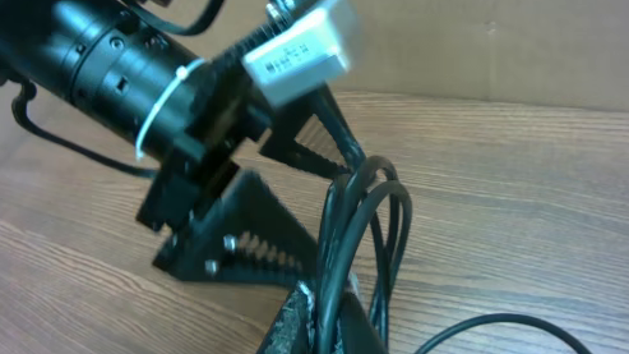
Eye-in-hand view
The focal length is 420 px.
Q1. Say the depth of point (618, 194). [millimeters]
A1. roughly 432 millimeters

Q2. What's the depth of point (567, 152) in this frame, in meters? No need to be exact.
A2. roughly 0.48 meters

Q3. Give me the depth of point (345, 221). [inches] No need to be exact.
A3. roughly 4 inches

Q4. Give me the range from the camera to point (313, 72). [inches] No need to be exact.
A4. roughly 6 inches

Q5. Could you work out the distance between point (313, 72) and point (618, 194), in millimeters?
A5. roughly 436 millimeters

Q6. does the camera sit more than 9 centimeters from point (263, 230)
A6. yes

